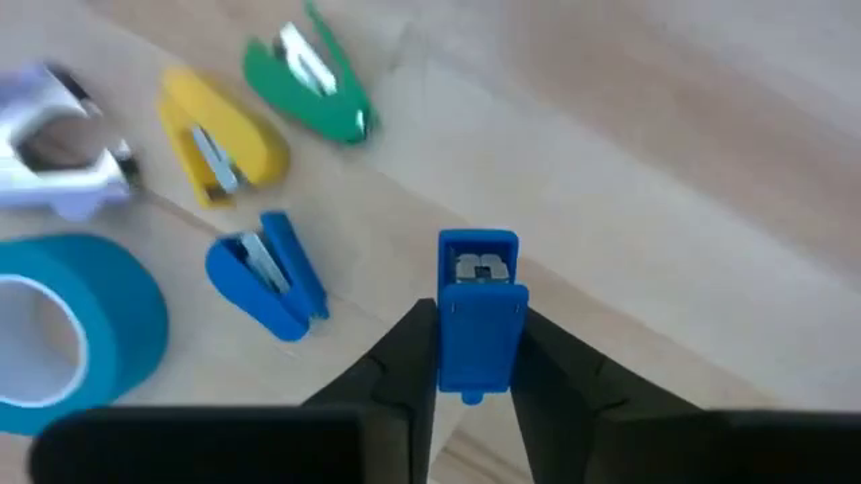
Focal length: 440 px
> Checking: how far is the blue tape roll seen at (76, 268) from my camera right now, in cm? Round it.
Approximately 13cm.
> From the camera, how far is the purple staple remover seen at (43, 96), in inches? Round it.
Approximately 5in.
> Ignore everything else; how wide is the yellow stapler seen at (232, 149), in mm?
Approximately 25mm.
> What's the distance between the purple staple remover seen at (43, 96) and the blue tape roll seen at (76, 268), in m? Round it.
Approximately 0.05m.
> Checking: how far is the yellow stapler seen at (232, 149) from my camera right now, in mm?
Approximately 126mm.
